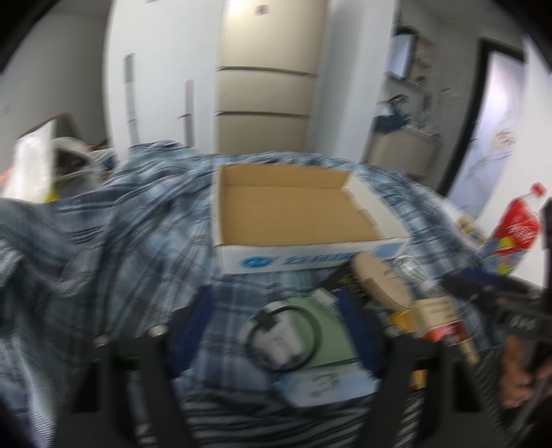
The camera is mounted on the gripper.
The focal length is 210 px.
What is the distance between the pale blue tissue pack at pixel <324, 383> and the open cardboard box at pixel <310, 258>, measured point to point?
12.6 cm.
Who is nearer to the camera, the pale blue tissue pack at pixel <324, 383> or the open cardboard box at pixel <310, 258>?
The pale blue tissue pack.
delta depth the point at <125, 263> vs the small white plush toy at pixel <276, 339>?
3.6 cm.
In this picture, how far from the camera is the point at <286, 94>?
93.3 cm.
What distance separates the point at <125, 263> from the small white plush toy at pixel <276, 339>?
16.8 cm.
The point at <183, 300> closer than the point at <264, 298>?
Yes.
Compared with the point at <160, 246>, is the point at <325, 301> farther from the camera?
No.
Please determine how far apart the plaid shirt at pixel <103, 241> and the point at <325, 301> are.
22.3 cm.
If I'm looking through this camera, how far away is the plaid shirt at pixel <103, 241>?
15.9 cm.
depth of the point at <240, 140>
106.6 cm.
